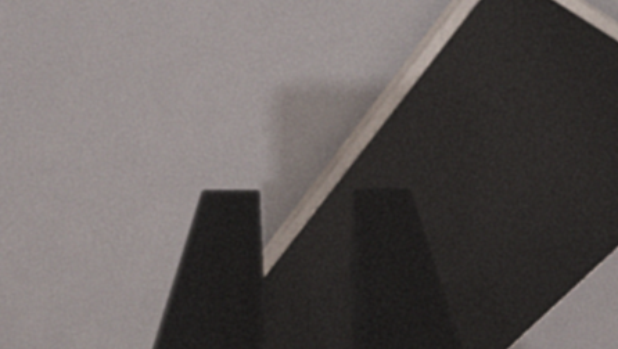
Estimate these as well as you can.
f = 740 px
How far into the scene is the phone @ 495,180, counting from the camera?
About 0.162 m

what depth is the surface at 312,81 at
About 0.158 m

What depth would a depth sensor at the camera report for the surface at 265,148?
About 0.168 m

